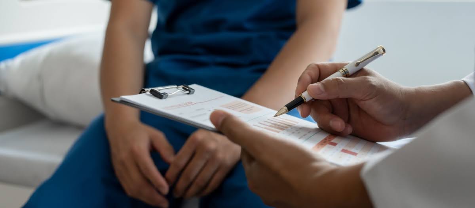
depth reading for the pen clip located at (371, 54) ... 56 centimeters
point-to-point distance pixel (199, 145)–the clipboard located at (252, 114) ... 11 centimeters
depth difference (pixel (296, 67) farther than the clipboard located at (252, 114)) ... 13 centimeters
